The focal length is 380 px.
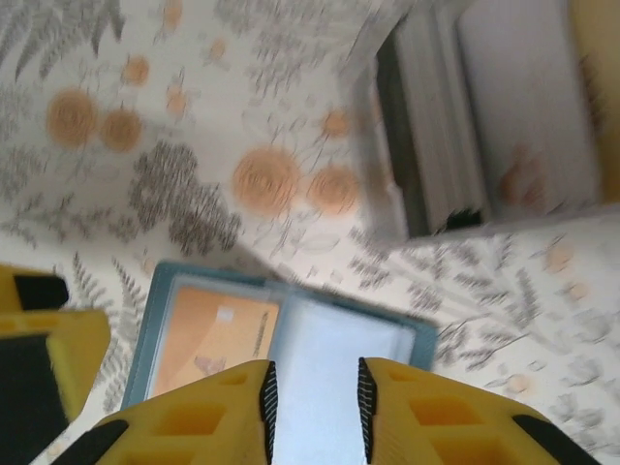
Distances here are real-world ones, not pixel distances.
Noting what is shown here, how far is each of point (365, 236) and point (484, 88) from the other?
0.094 metres

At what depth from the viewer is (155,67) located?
9.51 inches

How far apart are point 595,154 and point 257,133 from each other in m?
0.166

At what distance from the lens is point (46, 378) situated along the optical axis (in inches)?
4.80

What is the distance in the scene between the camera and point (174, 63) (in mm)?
239

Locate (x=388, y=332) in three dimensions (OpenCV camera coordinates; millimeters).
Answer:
(40, 53, 198)

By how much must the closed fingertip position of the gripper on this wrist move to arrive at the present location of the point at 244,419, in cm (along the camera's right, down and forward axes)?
(-1.3, -0.4, -3.0)

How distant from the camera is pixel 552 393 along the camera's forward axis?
189 millimetres

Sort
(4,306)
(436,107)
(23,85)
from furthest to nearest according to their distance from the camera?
(23,85)
(4,306)
(436,107)

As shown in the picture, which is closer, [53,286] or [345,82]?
[53,286]

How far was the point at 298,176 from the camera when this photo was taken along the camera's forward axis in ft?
0.721

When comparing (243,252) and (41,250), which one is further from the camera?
(41,250)

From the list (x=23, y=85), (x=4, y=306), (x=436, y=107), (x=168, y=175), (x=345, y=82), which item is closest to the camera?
(x=436, y=107)

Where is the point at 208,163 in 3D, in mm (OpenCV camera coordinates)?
(-64, -42, 232)

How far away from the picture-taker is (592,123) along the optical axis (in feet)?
0.427

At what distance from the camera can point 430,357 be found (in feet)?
0.648

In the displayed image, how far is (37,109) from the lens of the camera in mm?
261

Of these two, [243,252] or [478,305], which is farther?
[243,252]

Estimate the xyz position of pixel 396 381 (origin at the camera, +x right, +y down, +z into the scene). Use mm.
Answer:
(17, 30, 77)

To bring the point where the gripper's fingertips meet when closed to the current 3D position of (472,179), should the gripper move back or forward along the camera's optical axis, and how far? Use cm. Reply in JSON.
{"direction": "forward", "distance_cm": 5.5}

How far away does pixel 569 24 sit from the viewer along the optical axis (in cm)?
13.3

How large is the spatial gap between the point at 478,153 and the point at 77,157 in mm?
247

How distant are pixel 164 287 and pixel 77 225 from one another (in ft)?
0.333

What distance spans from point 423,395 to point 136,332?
0.714ft

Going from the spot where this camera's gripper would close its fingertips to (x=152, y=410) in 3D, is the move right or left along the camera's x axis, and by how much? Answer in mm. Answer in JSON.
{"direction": "left", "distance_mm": 30}

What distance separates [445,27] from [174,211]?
0.583ft

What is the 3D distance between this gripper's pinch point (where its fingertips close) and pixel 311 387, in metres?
0.127
